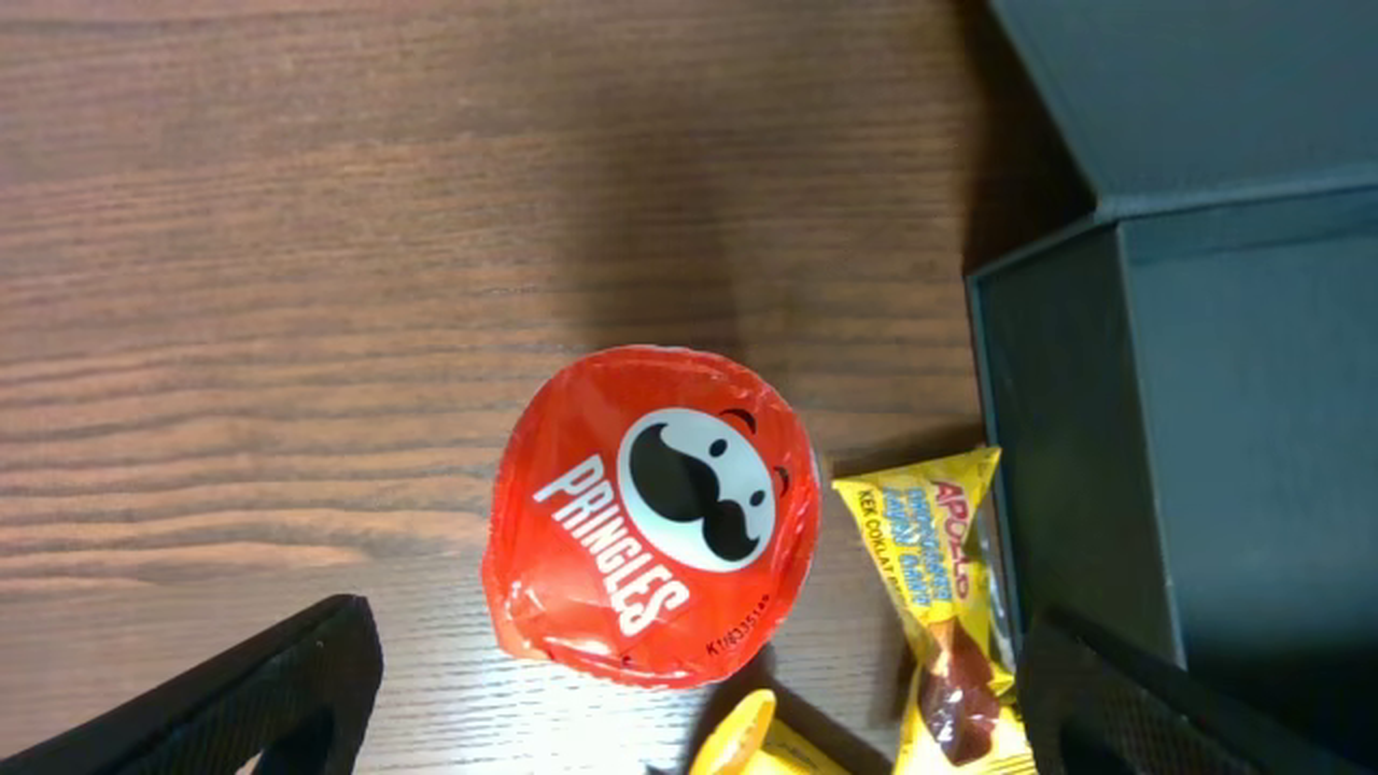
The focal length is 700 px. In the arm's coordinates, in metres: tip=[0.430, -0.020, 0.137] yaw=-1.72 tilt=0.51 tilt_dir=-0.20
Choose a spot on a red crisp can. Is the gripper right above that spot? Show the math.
Red crisp can: pixel (653, 534)
Going straight down, the gripper lands at: (683, 570)
Offset right in the image ≈ -0.006 m
Offset up in the image ≈ 0.007 m
Image right, in the arm's axes = (cos(yaw), sin(yaw)) = (cos(-1.72), sin(-1.72)) = (-0.149, -0.989)
Image up, in the arm's axes = (-sin(yaw), cos(yaw)) = (0.989, -0.149)
Move = offset right × image right + offset up × image up = -0.006 × (-0.149, -0.989) + 0.007 × (0.989, -0.149) = (0.008, 0.005) m
Goal = tip + move = (0.430, -0.020) + (0.008, 0.005) = (0.438, -0.015) m
Length of the move = √(0.008² + 0.005²) = 0.009 m
Lined up (within 0.02 m)? 0.009 < 0.02, so yes
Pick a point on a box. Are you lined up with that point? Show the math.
Box: pixel (1178, 321)
Going straight down, the gripper lands at: (683, 570)
Offset right in the image ≈ 0.171 m
Offset up in the image ≈ 0.065 m
Image right, in the arm's axes = (cos(yaw), sin(yaw)) = (cos(-1.72), sin(-1.72)) = (-0.149, -0.989)
Image up, in the arm's axes = (-sin(yaw), cos(yaw)) = (0.989, -0.149)
Move = offset right × image right + offset up × image up = 0.171 × (-0.149, -0.989) + 0.065 × (0.989, -0.149) = (0.039, -0.179) m
Goal = tip + move = (0.430, -0.020) + (0.039, -0.179) = (0.469, -0.199) m
Length of the move = √(0.039² + (-0.179)²) = 0.183 m
Lined up (within 0.02 m)? 0.183 ≥ 0.02, so no
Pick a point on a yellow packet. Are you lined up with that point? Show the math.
Yellow packet: pixel (911, 502)
Going straight down, the gripper lands at: (683, 570)
Offset right in the image ≈ 0.072 m
Offset up in the image ≈ 0.005 m
Image right, in the arm's axes = (cos(yaw), sin(yaw)) = (cos(-1.72), sin(-1.72)) = (-0.149, -0.989)
Image up, in the arm's axes = (-sin(yaw), cos(yaw)) = (0.989, -0.149)
Move = offset right × image right + offset up × image up = 0.072 × (-0.149, -0.989) + 0.005 × (0.989, -0.149) = (-0.006, -0.072) m
Goal = tip + move = (0.430, -0.020) + (-0.006, -0.072) = (0.424, -0.092) m
Length of the move = √((-0.006)² + (-0.072)²) = 0.072 m
Lined up (within 0.02 m)? 0.072 ≥ 0.02, so no
